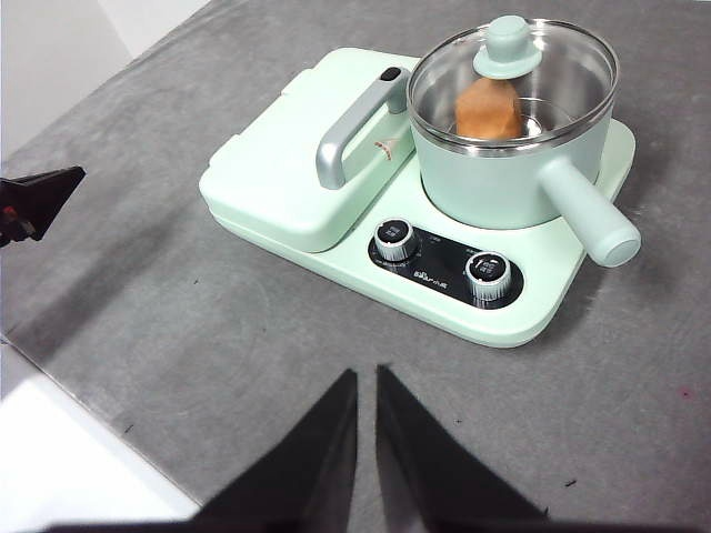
Operator: At which pixel can you see an orange-brown potato, and how far away, in m? Don't guess: give "unknown" if it isn't shown.
Robot: <488, 109>, 0.389 m
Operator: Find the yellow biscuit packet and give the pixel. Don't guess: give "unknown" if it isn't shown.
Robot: unknown
